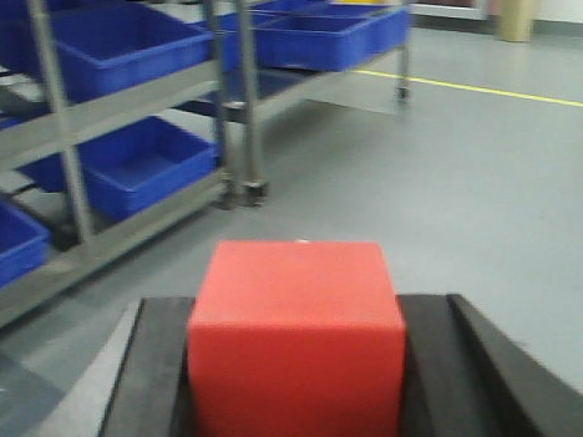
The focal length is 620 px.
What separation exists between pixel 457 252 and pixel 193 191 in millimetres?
901

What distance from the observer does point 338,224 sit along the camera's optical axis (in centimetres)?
219.5

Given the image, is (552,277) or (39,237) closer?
(39,237)

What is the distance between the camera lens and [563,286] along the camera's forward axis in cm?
184.8

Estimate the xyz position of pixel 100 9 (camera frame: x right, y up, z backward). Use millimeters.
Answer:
(-622, 683, -1978)

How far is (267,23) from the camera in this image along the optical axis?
2737 millimetres

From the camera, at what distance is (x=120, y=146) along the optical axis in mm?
2196

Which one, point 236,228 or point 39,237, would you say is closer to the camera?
point 39,237

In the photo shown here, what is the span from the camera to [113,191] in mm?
1905

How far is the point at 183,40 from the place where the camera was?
190.7 centimetres

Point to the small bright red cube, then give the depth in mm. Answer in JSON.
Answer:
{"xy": [298, 366], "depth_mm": 91}

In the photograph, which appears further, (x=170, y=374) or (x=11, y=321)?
(x=11, y=321)

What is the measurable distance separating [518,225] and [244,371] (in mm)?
2232

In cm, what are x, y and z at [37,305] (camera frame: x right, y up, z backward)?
(-71.4, -24.4, -177.9)

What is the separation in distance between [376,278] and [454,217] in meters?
2.232

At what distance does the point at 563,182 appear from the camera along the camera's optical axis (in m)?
2.467

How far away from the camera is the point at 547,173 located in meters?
2.545

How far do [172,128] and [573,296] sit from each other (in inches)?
55.95
